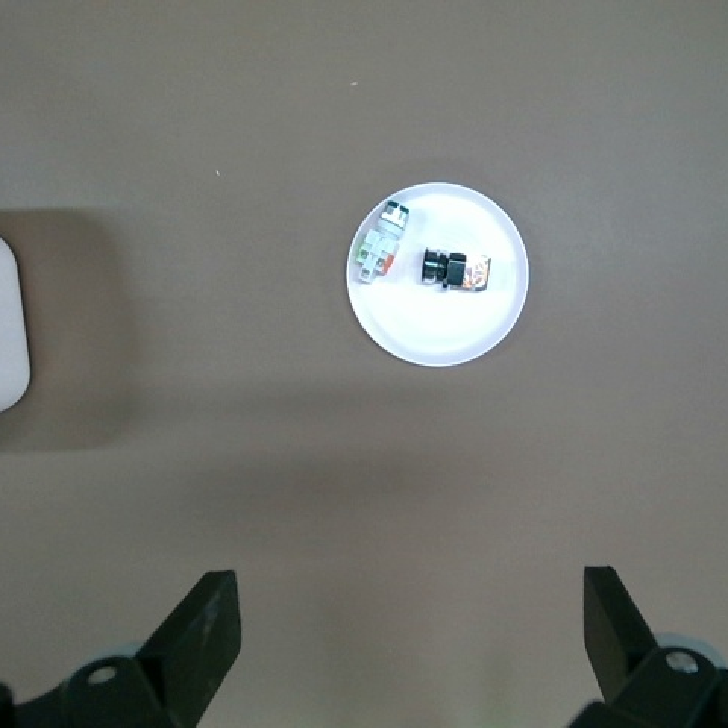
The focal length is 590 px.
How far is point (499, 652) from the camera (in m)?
0.656
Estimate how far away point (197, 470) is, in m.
0.637
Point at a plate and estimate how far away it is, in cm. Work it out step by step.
Location: (426, 325)
Opposite edges: (408, 187), (466, 361)
Size in the image = sqrt((466 - 408)**2 + (361 - 187)**2) = 183 px
True size ~ 18.6 cm
Distance from the camera = focal length * true size / size in the image = 590 * 18.6 / 183 = 60.0 cm
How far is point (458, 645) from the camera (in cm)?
65.6
